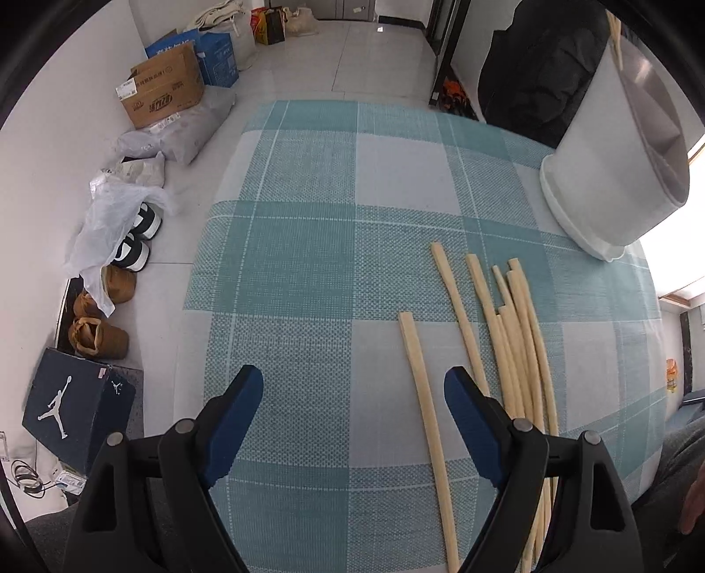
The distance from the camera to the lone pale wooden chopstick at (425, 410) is 124 mm.
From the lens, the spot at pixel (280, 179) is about 160 mm away.
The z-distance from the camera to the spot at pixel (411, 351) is 133 mm.
